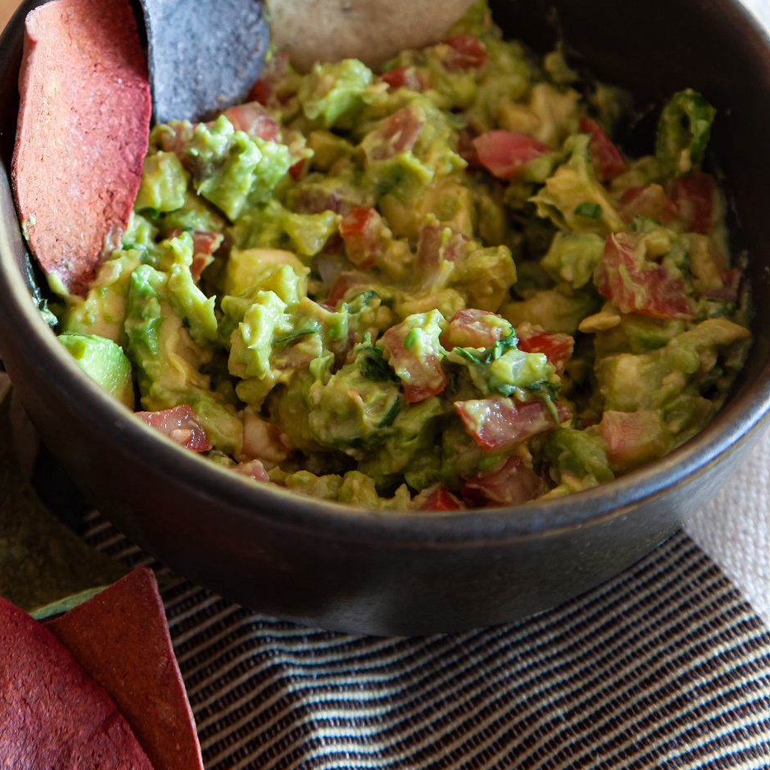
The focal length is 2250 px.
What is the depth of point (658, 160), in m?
0.451
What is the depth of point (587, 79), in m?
0.470
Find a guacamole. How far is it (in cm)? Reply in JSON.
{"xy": [422, 281], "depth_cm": 42.2}
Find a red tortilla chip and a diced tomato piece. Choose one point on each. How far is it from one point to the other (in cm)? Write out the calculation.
Red tortilla chip: at (82, 129), depth ≈ 42.3 cm
Diced tomato piece: at (638, 282), depth ≈ 41.7 cm
Difference in the image plane ≈ 10.7 cm
Depth difference = 42.3 − 41.7 = 0.6 cm
Straight-line distance = √(difference in the image plane² + depth difference²) = √(10.7² + 0.6²) = 10.7 cm
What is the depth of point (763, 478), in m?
0.446
